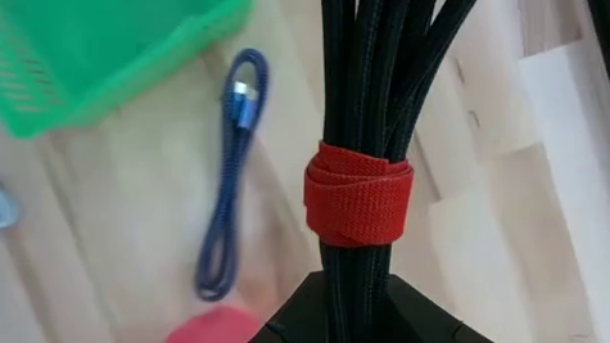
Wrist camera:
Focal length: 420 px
Q: To pick up the red strap, how wide is it across? Give it in mm. Format: JSON
A: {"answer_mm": 21}
